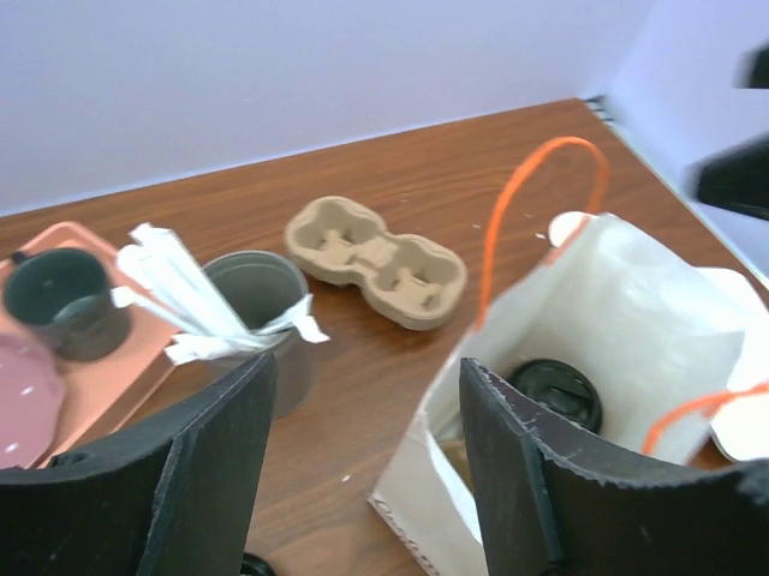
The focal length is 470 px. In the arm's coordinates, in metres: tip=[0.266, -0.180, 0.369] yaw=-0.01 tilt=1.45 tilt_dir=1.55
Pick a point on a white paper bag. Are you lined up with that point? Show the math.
White paper bag: pixel (613, 306)
Going straight down, the gripper lands at: (349, 534)
Gap right in the image ≈ 0.196 m
Gap up in the image ≈ 0.133 m
Image right, in the arm's axes = (cos(yaw), sin(yaw)) = (cos(-0.01), sin(-0.01)) = (1.000, -0.010)
Image up, in the arm's axes = (-sin(yaw), cos(yaw)) = (0.010, 1.000)
Move = gap right × image right + gap up × image up = 0.196 × (1.000, -0.010) + 0.133 × (0.010, 1.000) = (0.197, 0.131) m
Goal = tip + move = (0.266, -0.180) + (0.197, 0.131) = (0.463, -0.049) m
Length of the move = √(0.197² + 0.131²) = 0.237 m
Lined up (within 0.02 m)? 0.237 ≥ 0.02, so no
